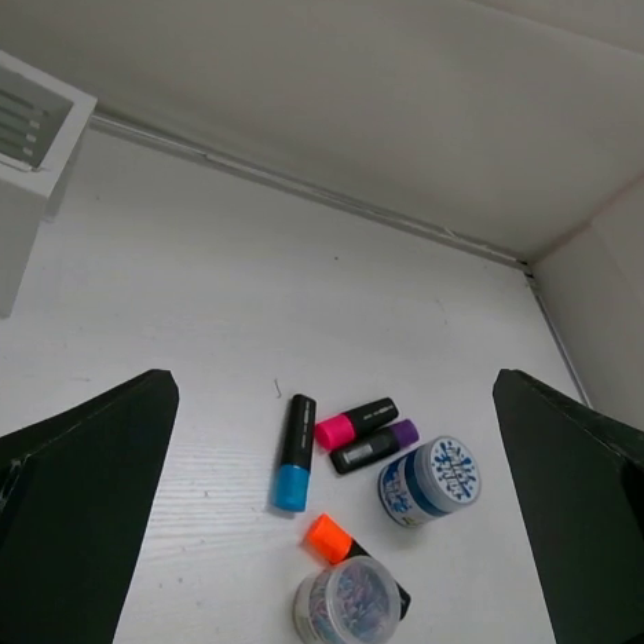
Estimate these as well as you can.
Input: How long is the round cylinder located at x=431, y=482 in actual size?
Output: 0.091 m
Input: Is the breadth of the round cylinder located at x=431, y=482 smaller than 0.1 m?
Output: yes
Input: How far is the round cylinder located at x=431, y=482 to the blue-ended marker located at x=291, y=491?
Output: 0.118 m
